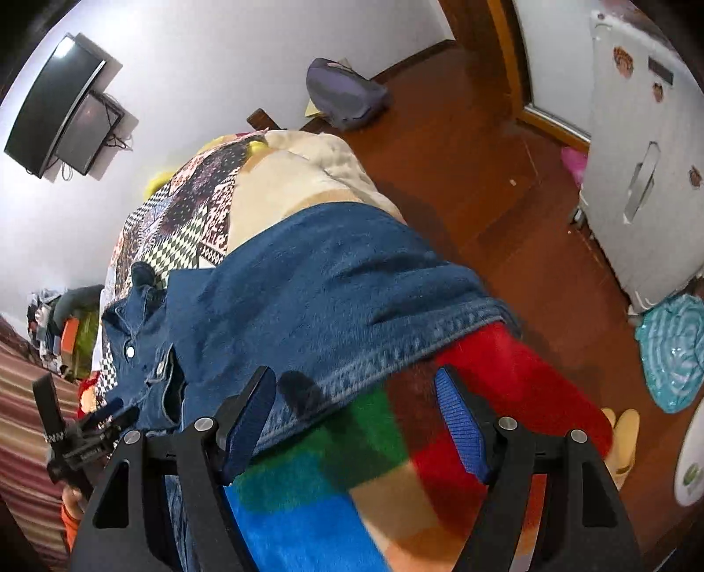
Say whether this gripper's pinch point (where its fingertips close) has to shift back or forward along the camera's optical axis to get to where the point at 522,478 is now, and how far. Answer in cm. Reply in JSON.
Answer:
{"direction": "back", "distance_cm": 8.3}

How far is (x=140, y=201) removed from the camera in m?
1.160

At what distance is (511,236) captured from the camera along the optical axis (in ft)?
2.256

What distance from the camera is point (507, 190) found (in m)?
0.737

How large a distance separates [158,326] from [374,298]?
355mm

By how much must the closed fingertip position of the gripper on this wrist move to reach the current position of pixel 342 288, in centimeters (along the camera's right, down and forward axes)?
(-0.8, -4.0, 2.1)

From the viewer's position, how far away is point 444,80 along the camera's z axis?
3.566ft

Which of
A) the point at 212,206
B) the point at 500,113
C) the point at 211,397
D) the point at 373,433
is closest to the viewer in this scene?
the point at 373,433

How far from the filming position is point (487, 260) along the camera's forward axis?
2.319ft

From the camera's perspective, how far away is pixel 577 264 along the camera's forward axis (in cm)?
56.0

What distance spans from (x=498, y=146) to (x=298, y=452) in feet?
3.604

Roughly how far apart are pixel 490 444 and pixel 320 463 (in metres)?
0.084

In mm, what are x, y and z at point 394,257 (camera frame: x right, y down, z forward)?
(23, -23, 156)

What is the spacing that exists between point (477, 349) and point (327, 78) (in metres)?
1.493

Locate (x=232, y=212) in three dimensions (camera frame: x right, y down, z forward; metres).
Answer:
(-0.153, -0.105, 0.305)

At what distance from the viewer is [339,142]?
0.482 meters

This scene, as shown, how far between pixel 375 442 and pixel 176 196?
66.3 centimetres

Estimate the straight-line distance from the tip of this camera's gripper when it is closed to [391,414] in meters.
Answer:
0.028

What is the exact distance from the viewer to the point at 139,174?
1052mm

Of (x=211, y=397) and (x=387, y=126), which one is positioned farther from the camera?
(x=387, y=126)

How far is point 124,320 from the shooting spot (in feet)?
1.179

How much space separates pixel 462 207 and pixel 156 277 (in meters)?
0.856

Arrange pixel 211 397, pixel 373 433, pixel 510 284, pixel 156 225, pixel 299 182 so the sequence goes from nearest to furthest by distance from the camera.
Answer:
pixel 373 433
pixel 211 397
pixel 299 182
pixel 156 225
pixel 510 284

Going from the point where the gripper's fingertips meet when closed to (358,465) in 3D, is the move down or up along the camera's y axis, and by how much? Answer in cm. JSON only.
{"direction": "down", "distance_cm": 4.2}

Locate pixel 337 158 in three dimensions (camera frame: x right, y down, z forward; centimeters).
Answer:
(-3.0, -23.7, 42.4)
